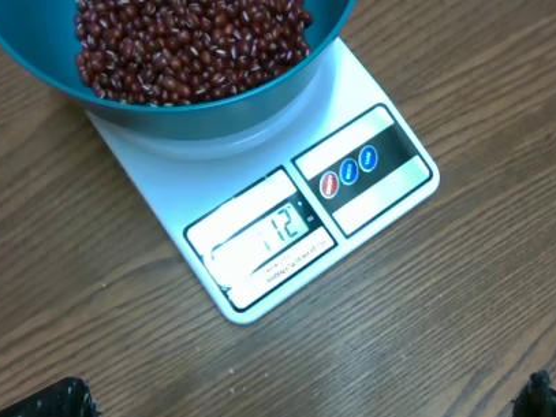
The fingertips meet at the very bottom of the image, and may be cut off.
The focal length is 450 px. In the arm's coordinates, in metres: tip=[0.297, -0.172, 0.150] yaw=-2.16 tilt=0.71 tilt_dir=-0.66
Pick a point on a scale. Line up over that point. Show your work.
Scale: at (271, 197)
Where the gripper would land: (290, 379)
Error right in the picture ~ -0.014 m
Error up in the picture ~ 0.099 m
Picture right, in the arm's axes = (cos(yaw), sin(yaw)) = (cos(-2.16), sin(-2.16)) = (-0.556, -0.831)
Picture up, in the arm's axes = (-sin(yaw), cos(yaw)) = (0.831, -0.556)
Move = error right * picture right + error up * picture up = -0.014 * (-0.556, -0.831) + 0.099 * (0.831, -0.556) = (0.090, -0.043) m
Goal = tip + move = (0.297, -0.172) + (0.090, -0.043) = (0.387, -0.215) m
Distance to move = sqrt(0.090**2 + (-0.043)**2) = 0.100 m
Lined up already (within 0.02 m)? 0.100 >= 0.02, so no
